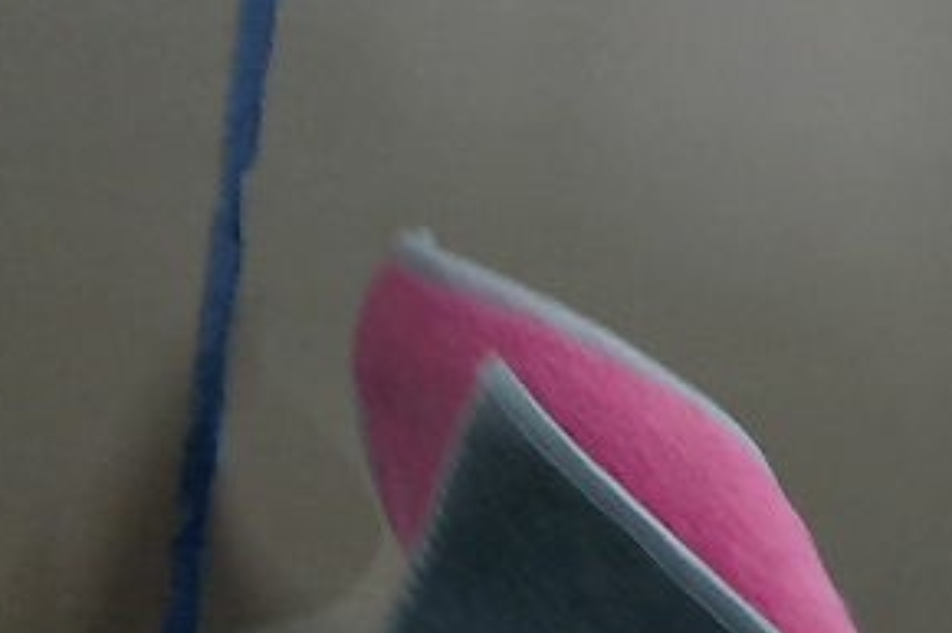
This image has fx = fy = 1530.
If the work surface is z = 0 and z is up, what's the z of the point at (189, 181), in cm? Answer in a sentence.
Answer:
It's 0 centimetres up.
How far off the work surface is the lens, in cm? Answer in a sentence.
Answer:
It's 36 centimetres up.
